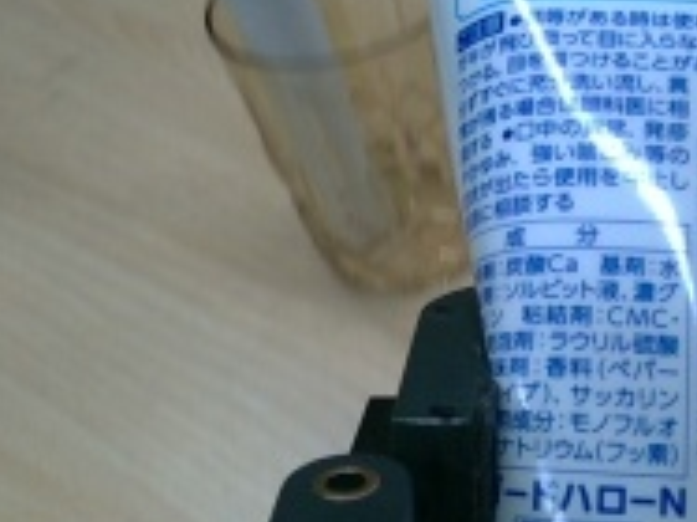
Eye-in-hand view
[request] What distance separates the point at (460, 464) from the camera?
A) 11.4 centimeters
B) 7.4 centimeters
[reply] B
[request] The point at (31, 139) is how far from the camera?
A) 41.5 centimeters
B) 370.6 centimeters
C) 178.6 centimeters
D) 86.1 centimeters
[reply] A
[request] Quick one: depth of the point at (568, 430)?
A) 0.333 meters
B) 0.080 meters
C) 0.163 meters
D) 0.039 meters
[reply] B
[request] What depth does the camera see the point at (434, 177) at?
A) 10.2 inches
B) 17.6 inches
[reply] A
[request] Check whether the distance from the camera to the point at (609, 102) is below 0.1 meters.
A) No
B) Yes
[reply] B
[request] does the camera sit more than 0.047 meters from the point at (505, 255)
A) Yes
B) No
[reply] A
